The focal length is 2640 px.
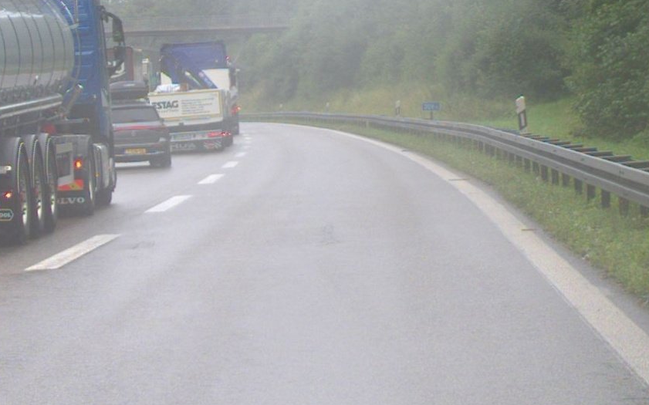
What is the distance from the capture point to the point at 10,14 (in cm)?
2855

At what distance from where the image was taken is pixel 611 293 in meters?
19.0

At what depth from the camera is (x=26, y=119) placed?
31192 millimetres

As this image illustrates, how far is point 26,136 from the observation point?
30.3 meters

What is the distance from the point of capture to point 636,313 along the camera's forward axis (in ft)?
57.7

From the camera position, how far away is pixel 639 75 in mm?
71534

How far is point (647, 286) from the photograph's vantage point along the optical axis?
762 inches
